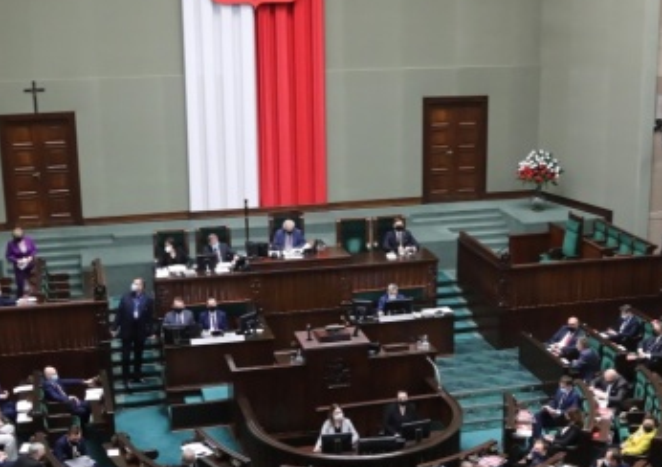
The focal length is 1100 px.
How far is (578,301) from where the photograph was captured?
14.7 m

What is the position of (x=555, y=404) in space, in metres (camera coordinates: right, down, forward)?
(2.37, 1.80, 11.42)

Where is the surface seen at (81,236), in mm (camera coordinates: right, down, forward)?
(-3932, 52, 17531)

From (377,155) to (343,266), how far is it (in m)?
5.07

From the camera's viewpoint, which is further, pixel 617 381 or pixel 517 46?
pixel 517 46

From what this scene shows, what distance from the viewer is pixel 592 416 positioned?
10675mm

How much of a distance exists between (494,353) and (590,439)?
411 centimetres

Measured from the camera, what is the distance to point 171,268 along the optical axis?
47.9ft

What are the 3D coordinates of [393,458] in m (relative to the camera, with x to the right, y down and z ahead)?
(0.60, 2.16, 10.48)

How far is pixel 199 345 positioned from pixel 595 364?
4611 mm

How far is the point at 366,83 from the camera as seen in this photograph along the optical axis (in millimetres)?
18931

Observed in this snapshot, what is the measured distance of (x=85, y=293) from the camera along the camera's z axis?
608 inches

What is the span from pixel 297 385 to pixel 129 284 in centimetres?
482

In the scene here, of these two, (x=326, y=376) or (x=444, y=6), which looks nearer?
(x=326, y=376)

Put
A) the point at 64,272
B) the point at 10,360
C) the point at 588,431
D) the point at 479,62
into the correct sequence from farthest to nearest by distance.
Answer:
the point at 479,62 → the point at 64,272 → the point at 10,360 → the point at 588,431

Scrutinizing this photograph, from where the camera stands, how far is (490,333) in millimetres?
14713

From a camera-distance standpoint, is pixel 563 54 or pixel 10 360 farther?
pixel 563 54

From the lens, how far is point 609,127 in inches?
692

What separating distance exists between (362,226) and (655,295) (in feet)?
13.9

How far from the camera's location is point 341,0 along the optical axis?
18.6 meters

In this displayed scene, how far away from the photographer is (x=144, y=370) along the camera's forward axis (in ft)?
46.7

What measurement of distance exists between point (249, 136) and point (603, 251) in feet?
21.0

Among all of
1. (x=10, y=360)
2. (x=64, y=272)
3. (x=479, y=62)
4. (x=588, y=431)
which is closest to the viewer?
(x=588, y=431)
